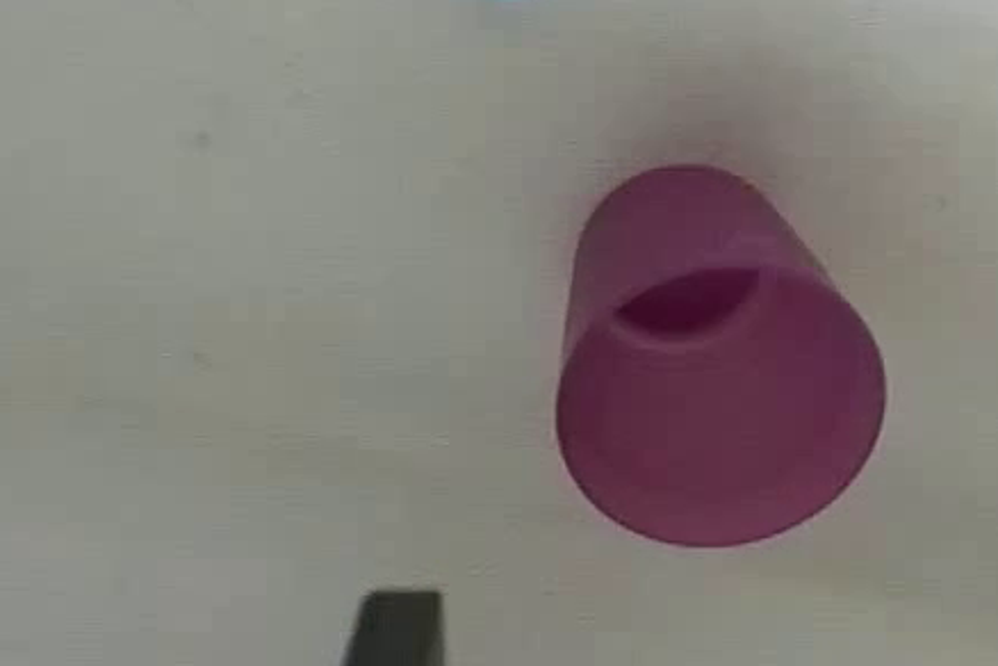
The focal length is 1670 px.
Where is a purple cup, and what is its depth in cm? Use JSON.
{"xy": [725, 361], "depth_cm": 39.0}
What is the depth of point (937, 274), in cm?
46.1
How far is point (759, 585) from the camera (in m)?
0.516
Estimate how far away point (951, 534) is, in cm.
51.0
